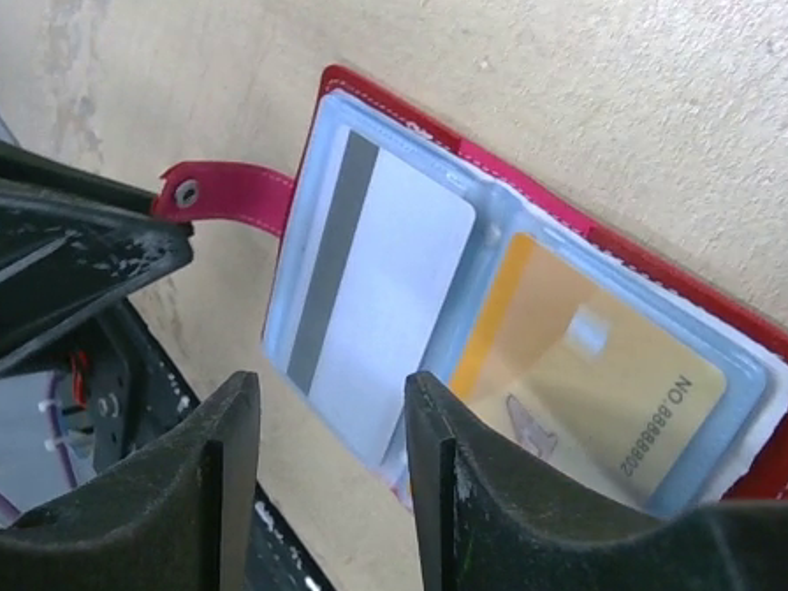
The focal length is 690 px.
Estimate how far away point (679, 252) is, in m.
0.133
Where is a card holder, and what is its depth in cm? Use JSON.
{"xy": [773, 389], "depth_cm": 11.4}
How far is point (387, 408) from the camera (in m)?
0.194
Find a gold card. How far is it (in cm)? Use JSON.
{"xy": [569, 372], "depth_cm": 14.6}
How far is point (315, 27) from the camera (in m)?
0.212
